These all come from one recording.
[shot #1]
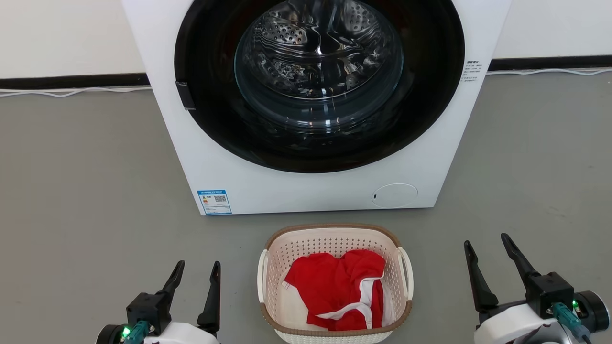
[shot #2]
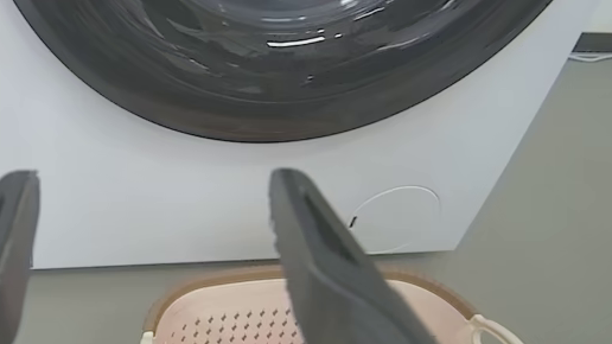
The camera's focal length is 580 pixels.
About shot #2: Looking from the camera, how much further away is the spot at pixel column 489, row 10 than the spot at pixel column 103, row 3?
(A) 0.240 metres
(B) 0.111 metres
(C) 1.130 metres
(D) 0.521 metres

B

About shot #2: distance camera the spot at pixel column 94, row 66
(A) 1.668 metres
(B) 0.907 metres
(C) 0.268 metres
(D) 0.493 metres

D

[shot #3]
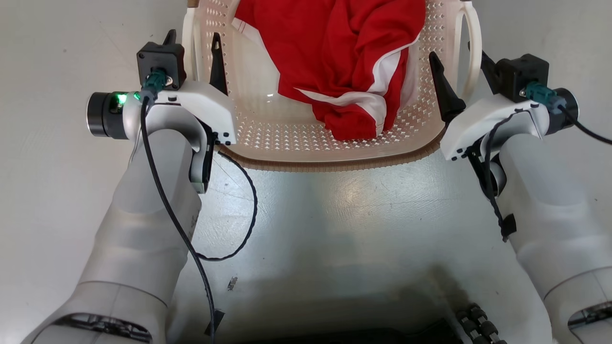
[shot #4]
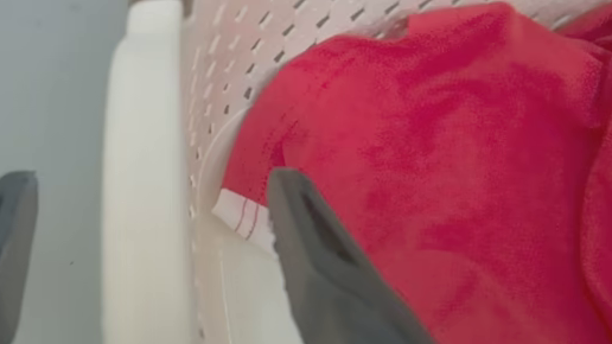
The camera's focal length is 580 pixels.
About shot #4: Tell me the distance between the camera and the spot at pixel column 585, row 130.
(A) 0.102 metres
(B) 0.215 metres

B

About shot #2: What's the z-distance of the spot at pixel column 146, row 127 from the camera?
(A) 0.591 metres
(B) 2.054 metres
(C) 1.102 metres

A

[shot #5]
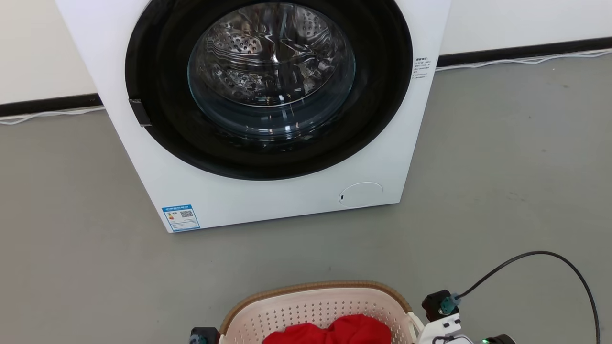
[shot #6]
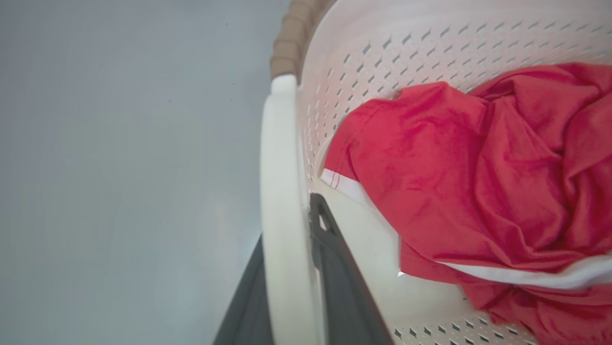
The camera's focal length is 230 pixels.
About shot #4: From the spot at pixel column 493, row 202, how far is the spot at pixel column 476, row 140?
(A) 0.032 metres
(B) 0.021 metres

B

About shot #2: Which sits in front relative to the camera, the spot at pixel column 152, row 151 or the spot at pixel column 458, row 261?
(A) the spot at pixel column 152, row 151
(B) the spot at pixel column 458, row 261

A

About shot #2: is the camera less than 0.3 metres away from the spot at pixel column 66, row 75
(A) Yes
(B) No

B

